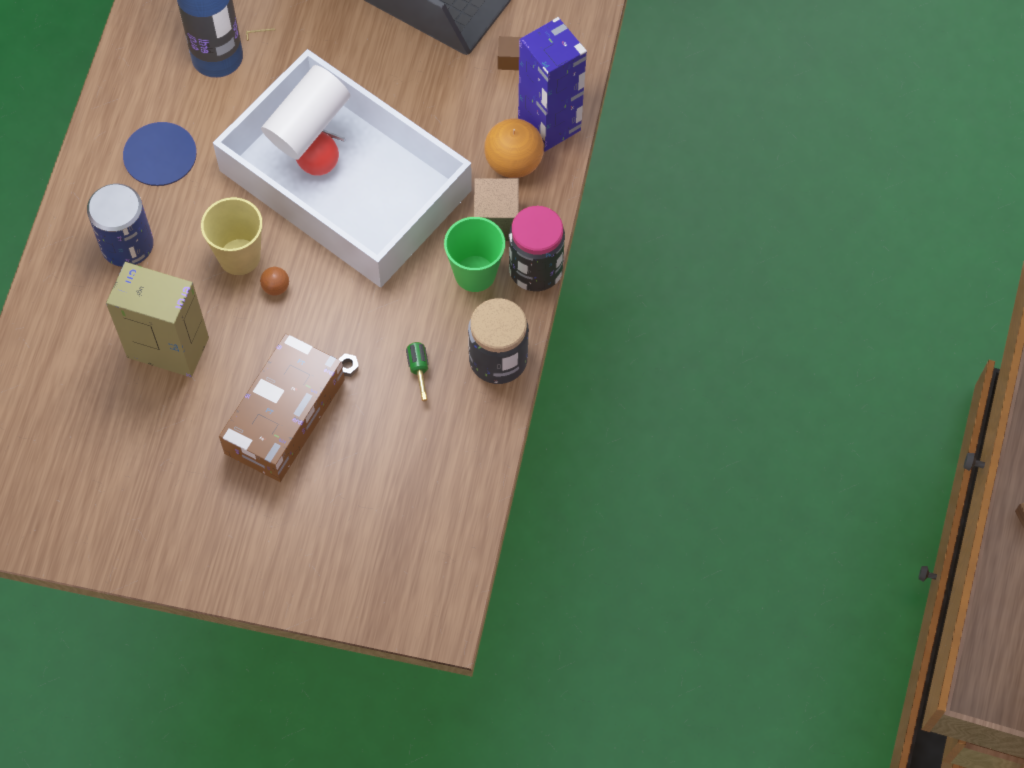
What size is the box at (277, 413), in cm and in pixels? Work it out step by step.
True size: about 17.8 cm
Edge pixels: (246, 464), (317, 350)
Size in the image = sqrt((317 - 246)^2 + (464 - 350)^2) = 134 px
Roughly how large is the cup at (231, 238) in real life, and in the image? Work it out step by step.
True size: about 10.3 cm
Edge pixels: (231, 198), (231, 273)
Size in the image = 273 - 198 = 75 px
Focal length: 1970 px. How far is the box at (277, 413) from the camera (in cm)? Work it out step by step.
Depth = focal length * true size / size in the image = 1970 * 17.8 / 134 = 261.7 cm
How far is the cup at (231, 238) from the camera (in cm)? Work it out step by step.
Depth = focal length * true size / size in the image = 1970 * 10.3 / 75 = 270.5 cm
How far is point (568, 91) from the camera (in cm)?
271.9
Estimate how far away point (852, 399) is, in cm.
357.5
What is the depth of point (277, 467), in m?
2.563
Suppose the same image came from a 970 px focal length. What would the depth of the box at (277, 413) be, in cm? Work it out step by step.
Depth = focal length * true size / size in the image = 970 * 17.8 / 134 = 128.9 cm
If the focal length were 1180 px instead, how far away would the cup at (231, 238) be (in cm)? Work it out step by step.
Depth = focal length * true size / size in the image = 1180 * 10.3 / 75 = 162.1 cm
